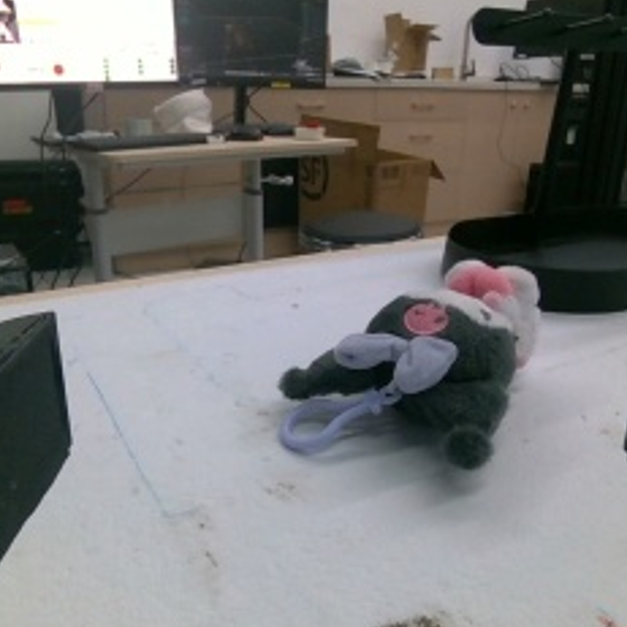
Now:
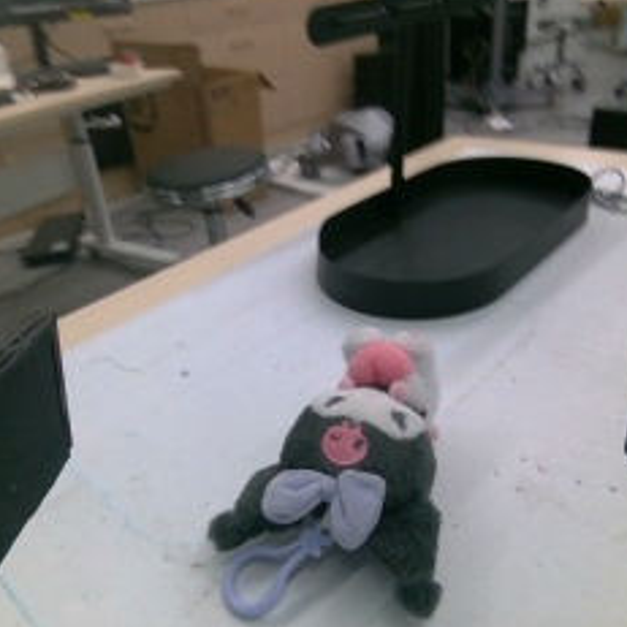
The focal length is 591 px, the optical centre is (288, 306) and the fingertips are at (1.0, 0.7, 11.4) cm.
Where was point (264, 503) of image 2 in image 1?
[337, 347]
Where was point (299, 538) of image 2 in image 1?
[363, 397]
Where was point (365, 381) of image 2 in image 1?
[460, 289]
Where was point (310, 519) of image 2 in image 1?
[376, 383]
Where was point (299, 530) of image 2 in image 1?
[365, 393]
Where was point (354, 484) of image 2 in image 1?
[426, 344]
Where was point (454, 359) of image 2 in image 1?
[562, 340]
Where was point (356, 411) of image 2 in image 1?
[444, 298]
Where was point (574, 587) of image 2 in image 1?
out of view
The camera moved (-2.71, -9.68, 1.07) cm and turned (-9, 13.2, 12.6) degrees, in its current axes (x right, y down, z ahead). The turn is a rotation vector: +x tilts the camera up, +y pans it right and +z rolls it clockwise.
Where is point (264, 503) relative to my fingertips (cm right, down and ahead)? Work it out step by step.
In image 1: (337, 347)
Lens distortion: small
With the camera's turn undone = (337, 347) rotated by (9, -13.2, -12.6) degrees = (198, 258)
Parallax in y = 258 - 503 = -245 px
Pixels from centre = 258 - 306 = -48 px
Depth = (focal length * move down - pixels from centre * move ahead) / parallax = (591 * (-9.68) - (-48) * 1.07) / (-245) = (-5720.88 - (-51.36)) / (-245) = -5669.52 / (-245) = 23.1 cm
Right of the camera = (x - centre x) * depth / focal length = (264 - 288) * 23.1 / 591 = -0.9 cm
Down from the camera = (y - centre y) * depth / focal length = (503 - 306) * 23.1 / 591 = 7.7 cm
From the fingertips = (right, down, depth) - fingertips = (-0.9, 7.7, 23.1) - (1.0, 0.7, 11.4) = (-1.9, 7.0, 11.7) cm
Between the fingers? no
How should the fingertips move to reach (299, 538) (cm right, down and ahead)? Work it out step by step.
In image 1: (363, 397)
Lens distortion: small
With the camera's turn undone = (363, 397) rotated by (9, -13.2, -12.6) degrees = (235, 300)
Parallax in y = 300 - 538 = -238 px
Pixels from centre = 300 - 306 = -6 px
Depth = (focal length * move down - pixels from centre * move ahead) / parallax = (591 * (-9.68) - (-6) * 1.07) / (-238) = (-5720.88 - (-6.42)) / (-238) = -5714.46 / (-238) = 24.0 cm
Right of the camera = (x - centre x) * depth / focal length = (299 - 288) * 24.0 / 591 = 0.4 cm
Down from the camera = (y - centre y) * depth / focal length = (538 - 306) * 24.0 / 591 = 9.4 cm
From the fingertips = (right, down, depth) - fingertips = (0.4, 9.4, 24.0) - (1.0, 0.7, 11.4) = (-0.6, 8.7, 12.6) cm
Between the fingers? no
